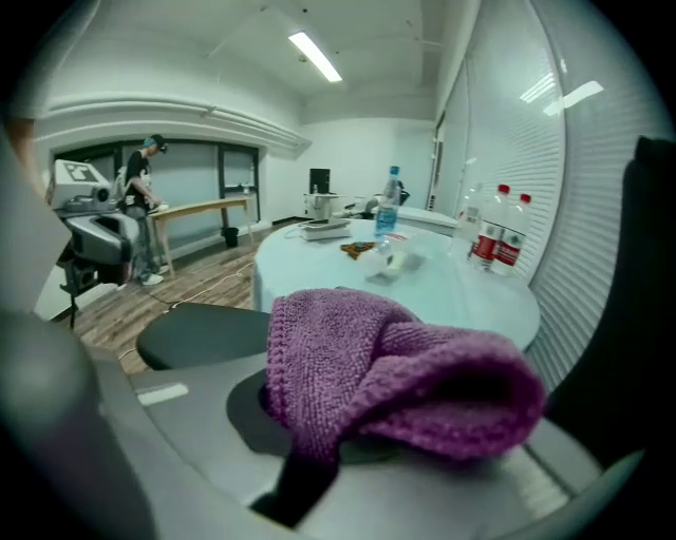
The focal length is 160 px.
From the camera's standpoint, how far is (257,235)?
10.041 ft

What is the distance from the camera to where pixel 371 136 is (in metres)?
2.842

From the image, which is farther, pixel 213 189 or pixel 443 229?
pixel 213 189

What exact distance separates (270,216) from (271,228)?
1.101 feet

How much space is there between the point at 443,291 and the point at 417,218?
756 millimetres

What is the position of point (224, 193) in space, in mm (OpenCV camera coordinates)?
(-2205, -1433, 2707)

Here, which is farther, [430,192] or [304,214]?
[304,214]

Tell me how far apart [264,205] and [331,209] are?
159.8 cm

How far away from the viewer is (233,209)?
291.7cm

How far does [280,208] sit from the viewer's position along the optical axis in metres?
3.893

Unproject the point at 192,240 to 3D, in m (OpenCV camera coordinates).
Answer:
(-2.477, -0.412, 2.260)

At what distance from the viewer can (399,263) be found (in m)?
0.301

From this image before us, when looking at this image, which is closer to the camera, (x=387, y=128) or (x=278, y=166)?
(x=387, y=128)

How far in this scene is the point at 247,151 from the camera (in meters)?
2.836

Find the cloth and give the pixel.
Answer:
[391,374]

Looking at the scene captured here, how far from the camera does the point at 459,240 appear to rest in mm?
388

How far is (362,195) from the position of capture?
134.75 inches

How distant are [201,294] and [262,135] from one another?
3278 mm
